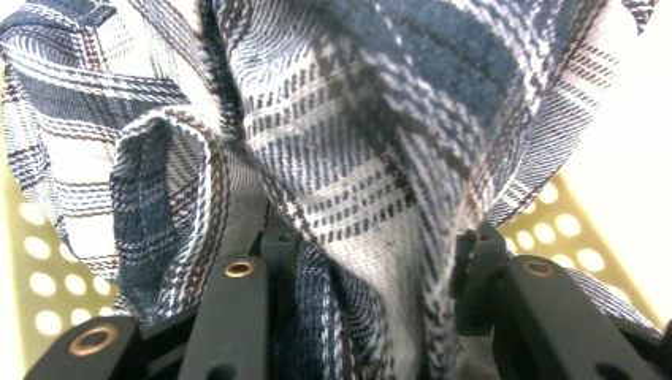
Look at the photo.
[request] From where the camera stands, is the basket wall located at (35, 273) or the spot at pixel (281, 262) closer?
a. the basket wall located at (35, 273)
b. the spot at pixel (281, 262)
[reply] b.
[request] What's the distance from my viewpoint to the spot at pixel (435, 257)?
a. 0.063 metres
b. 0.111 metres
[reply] a.
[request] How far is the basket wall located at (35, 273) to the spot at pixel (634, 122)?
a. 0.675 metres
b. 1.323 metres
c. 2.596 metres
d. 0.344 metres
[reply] d.
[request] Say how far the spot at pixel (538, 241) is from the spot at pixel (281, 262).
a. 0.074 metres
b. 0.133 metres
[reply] b.
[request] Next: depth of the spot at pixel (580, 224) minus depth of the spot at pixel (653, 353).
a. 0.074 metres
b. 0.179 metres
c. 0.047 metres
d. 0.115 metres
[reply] a.
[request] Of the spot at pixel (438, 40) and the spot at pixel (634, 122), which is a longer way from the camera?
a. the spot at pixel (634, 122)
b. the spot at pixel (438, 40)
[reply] a.
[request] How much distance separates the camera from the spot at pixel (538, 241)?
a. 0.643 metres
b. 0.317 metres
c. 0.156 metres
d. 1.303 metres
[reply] c.
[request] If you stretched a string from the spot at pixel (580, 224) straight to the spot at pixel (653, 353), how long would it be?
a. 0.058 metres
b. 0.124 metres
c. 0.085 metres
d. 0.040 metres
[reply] c.
